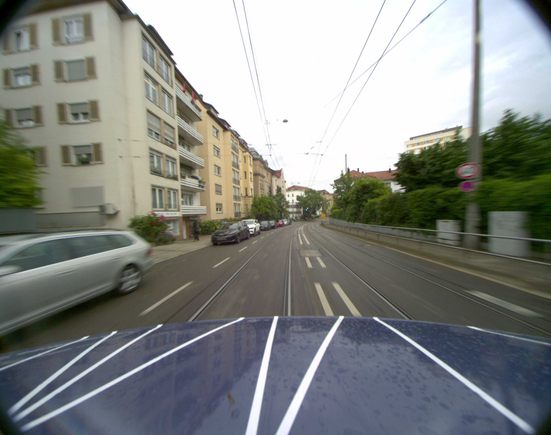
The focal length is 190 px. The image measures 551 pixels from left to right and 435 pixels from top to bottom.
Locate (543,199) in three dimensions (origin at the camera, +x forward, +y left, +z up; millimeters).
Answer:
(5563, -7660, 587)

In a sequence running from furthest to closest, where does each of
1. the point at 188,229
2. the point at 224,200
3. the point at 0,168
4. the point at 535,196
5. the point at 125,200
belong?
the point at 224,200
the point at 188,229
the point at 125,200
the point at 0,168
the point at 535,196

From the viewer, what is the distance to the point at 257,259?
7851mm

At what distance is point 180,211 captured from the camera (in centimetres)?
1755

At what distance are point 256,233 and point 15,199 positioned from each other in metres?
13.5

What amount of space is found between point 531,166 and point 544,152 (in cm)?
50

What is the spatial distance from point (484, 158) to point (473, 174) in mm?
1891

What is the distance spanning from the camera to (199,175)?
26.6 metres

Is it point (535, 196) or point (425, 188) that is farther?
point (425, 188)

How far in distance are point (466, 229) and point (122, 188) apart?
1913cm

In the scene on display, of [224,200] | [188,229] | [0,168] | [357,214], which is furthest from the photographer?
[224,200]

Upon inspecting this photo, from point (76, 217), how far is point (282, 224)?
3040 centimetres

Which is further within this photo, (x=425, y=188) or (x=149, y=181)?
(x=149, y=181)

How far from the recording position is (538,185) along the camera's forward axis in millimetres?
5755

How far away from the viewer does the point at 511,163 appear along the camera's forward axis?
8.13m

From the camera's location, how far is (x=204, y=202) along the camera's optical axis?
1052 inches

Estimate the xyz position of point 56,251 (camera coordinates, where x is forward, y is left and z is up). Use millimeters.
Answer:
(3236, 3680, -534)

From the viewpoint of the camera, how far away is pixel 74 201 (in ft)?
43.5

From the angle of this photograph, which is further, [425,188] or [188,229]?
[188,229]

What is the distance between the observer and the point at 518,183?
722 centimetres

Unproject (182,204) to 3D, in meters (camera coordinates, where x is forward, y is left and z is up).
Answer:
(20.57, 10.01, 1.63)

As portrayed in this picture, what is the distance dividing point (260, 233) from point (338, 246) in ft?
36.7

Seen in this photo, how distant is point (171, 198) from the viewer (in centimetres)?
1670
